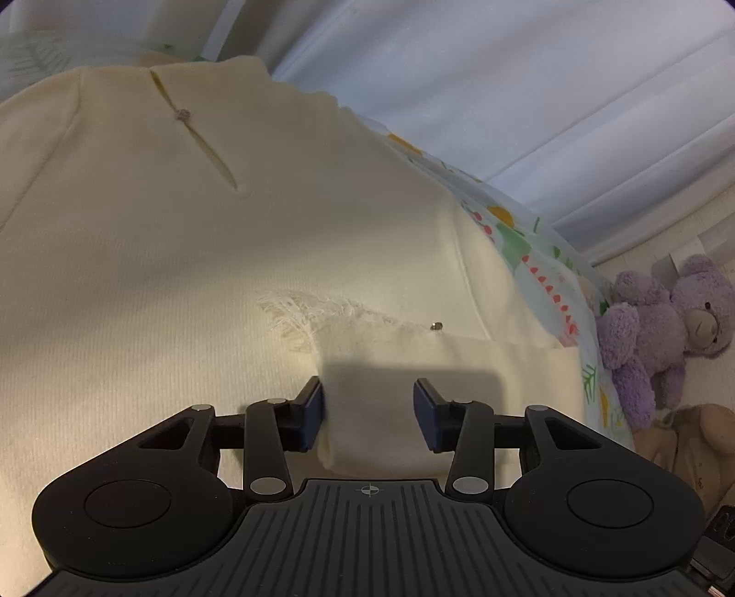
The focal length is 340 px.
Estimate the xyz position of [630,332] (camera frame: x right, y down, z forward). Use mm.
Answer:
(391, 44, 403)

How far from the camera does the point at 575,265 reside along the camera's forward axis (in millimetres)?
538

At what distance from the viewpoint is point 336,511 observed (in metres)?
0.054

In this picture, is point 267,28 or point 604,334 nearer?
point 267,28

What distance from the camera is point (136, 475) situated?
0.055 meters

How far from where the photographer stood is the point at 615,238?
2.035 ft

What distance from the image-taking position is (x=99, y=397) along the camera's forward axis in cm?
9.9

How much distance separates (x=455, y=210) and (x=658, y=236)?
622 millimetres

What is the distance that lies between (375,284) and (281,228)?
0.221ft

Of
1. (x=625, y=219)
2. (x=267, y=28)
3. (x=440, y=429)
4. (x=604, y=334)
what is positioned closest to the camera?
(x=440, y=429)

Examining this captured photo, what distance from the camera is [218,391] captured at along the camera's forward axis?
0.132m

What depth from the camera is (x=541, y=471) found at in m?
0.060

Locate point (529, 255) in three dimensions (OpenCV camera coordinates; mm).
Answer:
(205, -60, 399)

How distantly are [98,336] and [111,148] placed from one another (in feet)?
0.348

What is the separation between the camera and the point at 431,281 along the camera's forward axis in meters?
0.252

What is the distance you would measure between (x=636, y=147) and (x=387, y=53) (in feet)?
1.311

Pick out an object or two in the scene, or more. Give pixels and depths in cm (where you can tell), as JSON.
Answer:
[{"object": "cream garment", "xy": [193, 276], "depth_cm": 14.5}, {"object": "purple plush bear", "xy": [666, 331]}]

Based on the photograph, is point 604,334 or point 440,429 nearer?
point 440,429
